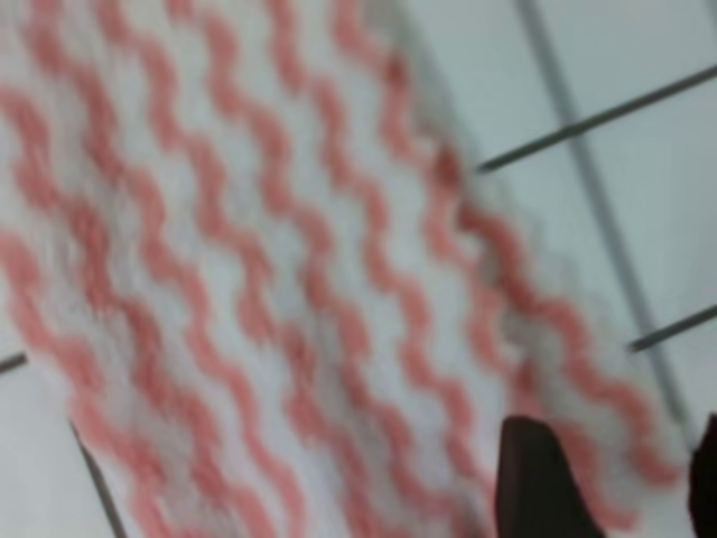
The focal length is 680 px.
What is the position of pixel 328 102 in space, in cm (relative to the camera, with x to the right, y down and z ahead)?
(-0.4, -4.1, 15.1)

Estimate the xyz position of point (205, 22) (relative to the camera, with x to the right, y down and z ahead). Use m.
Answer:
(-0.031, -0.058, 0.150)

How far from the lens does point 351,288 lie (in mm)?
149

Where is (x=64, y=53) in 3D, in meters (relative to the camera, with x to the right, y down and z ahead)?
(-0.061, -0.051, 0.147)

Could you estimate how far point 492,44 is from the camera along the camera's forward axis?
0.155 metres

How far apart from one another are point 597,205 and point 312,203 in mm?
64

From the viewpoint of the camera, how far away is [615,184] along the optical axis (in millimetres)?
155

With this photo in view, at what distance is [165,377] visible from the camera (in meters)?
0.146

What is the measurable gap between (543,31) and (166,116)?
0.284 ft

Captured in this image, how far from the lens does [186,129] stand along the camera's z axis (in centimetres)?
14.9

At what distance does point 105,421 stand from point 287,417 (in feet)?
0.124

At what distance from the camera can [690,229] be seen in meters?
0.155

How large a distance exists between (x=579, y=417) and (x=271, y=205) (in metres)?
0.082

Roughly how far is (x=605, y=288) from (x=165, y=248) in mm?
98

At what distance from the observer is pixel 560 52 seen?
15.6 cm

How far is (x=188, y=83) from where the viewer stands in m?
0.149

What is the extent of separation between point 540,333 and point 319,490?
0.195 ft

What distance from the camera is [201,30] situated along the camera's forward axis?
0.150 m
